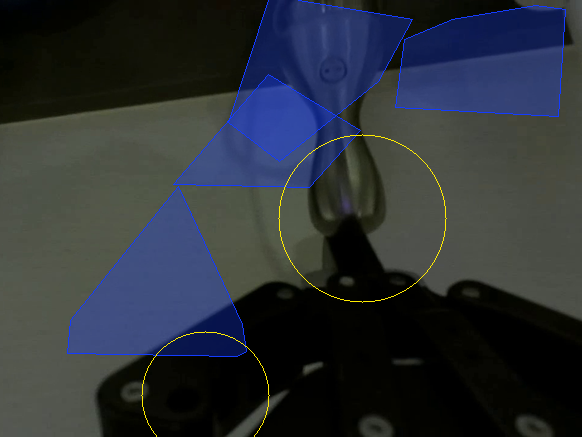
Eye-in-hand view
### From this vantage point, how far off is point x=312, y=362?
It's 12.7cm away.

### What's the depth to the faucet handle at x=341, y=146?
16.8cm, roughly.

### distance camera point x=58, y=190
Somewhere near 32.7cm.

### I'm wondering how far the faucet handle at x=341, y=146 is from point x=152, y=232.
Around 18.9cm, point to point.

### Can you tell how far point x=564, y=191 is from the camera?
About 28.8cm from the camera.

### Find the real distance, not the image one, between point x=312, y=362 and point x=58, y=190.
That's roughly 27.7cm.

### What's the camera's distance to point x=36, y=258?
It's 31.6cm away.

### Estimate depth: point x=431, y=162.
Its depth is about 30.0cm.

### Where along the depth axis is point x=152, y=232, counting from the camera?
I'd say 31.2cm.

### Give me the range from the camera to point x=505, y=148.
That's 29.7cm.

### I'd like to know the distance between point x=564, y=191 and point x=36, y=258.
About 36.1cm, straight-line.

